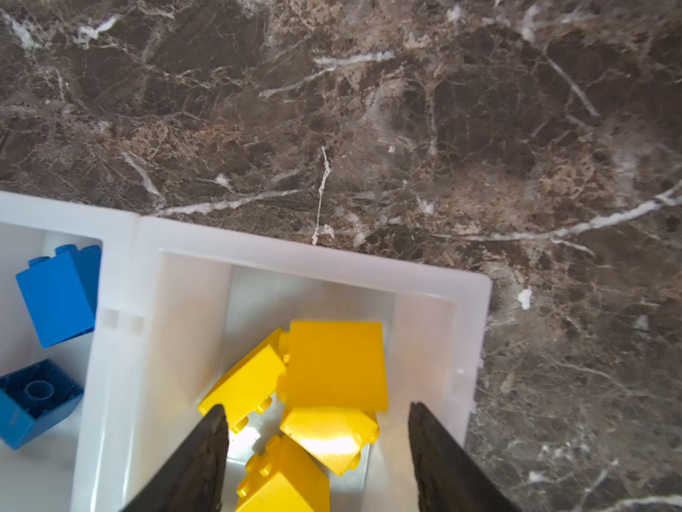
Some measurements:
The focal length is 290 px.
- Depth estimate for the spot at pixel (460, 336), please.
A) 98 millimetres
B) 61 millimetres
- A)
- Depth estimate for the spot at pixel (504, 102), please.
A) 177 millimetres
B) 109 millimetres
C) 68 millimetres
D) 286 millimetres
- A)
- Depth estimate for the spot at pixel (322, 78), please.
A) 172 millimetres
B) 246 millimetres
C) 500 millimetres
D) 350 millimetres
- A)
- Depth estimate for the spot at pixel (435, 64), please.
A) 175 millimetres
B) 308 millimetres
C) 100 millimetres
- A)
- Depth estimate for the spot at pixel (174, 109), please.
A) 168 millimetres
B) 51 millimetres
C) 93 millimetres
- A)
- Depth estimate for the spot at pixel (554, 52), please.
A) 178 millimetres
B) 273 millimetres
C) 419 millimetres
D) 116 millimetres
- A)
